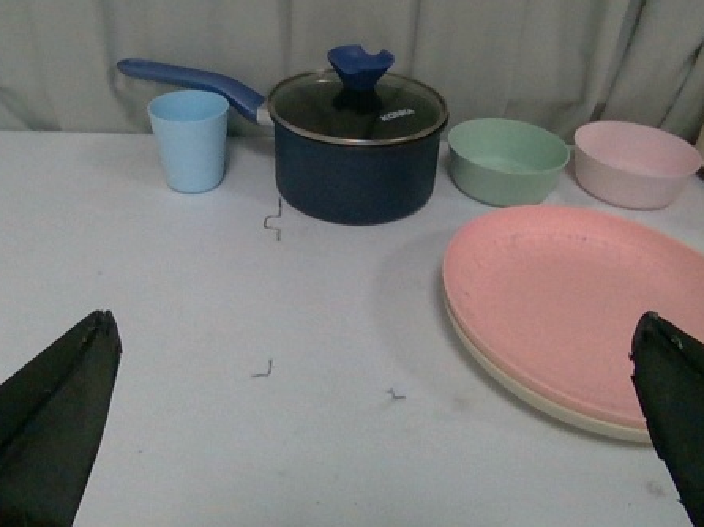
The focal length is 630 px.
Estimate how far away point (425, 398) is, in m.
0.407
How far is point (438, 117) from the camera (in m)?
0.571
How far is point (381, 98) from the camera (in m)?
0.590
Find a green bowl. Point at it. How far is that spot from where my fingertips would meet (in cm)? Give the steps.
Where the fingertips would meet: pixel (361, 317), depth ≈ 10.2 cm
Green bowl: pixel (532, 160), depth ≈ 65.7 cm
Forward = object depth - fingertip depth = 65.7 - 10.2 = 55.5 cm
Right of the fingertips ≈ 22.8 cm
Down from the fingertips ≈ -4.7 cm
Straight-line distance = √(forward² + right² + down²) = √(55.5² + 22.8² + (-4.7)²) = 60.2 cm
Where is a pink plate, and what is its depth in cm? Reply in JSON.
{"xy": [550, 284], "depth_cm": 49.6}
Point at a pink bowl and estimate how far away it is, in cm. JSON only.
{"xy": [624, 175], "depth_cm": 59.3}
